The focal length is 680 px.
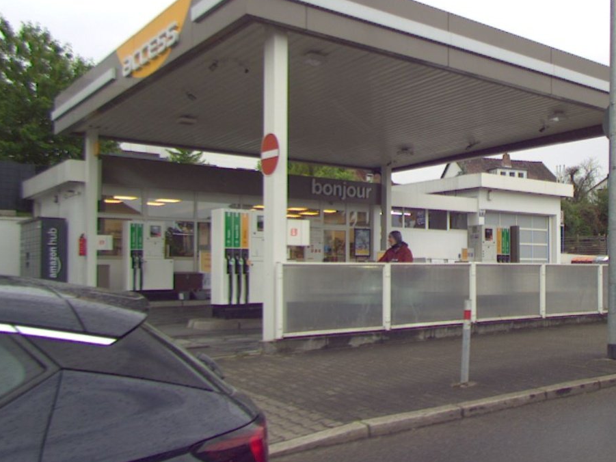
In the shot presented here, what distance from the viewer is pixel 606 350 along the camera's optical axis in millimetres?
9025

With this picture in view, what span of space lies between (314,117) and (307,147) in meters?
3.51

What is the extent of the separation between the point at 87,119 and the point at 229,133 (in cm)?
353

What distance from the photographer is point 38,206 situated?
22.7m

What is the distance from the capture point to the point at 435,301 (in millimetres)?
10953

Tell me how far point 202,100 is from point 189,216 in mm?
5333

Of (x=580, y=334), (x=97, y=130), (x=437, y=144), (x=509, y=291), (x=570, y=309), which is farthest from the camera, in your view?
(x=437, y=144)

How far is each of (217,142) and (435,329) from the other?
10574 millimetres

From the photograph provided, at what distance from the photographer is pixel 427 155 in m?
21.0

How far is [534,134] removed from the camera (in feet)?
57.9

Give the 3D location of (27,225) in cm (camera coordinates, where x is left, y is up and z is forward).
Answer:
(754, 13, 2002)

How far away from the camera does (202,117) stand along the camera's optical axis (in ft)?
54.5

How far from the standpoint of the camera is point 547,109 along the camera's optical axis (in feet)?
49.5

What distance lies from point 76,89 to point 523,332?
11232mm

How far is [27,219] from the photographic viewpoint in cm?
1963

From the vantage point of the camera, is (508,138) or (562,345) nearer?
(562,345)

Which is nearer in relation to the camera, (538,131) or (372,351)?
(372,351)

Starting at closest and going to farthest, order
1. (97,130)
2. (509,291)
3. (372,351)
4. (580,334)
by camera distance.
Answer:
(372,351) < (580,334) < (509,291) < (97,130)

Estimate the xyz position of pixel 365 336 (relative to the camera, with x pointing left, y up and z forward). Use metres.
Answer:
(-0.87, -1.52, 10.08)

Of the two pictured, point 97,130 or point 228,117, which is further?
point 97,130

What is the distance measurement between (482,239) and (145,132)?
9.00 m

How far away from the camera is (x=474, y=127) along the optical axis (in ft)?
56.0

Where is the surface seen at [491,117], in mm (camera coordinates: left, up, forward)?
(-4477, 2647, 16081)
